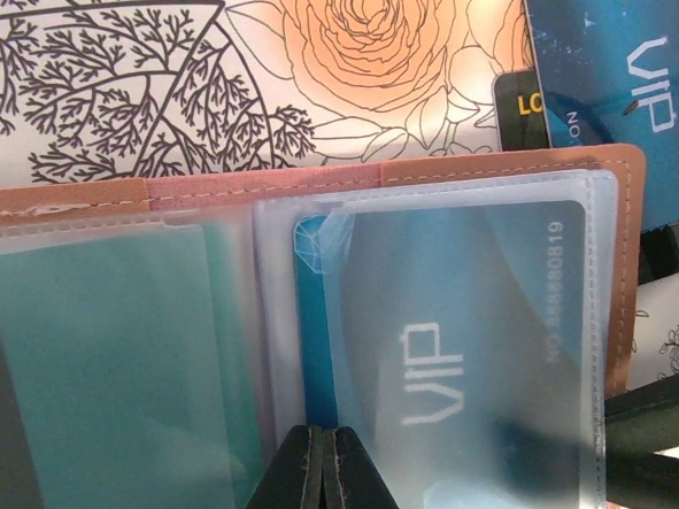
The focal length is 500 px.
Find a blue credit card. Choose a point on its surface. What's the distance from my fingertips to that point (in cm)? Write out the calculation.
Where the fingertips would meet: at (324, 454), depth ≈ 9.5 cm
Blue credit card: at (439, 290), depth ≈ 9.0 cm
Forward = object depth - fingertip depth = 9.0 - 9.5 = -0.5 cm
Right of the fingertips ≈ 2.1 cm
Down from the fingertips ≈ -3.2 cm
Distance = √(forward² + right² + down²) = √((-0.5)² + 2.1² + (-3.2)²) = 3.9 cm
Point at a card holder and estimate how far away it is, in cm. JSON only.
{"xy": [131, 257], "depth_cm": 7.7}
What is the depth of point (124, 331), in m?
0.078
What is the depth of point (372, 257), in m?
0.088
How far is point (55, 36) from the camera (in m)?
0.079
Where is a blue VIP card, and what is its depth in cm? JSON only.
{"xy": [632, 63], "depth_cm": 11.1}
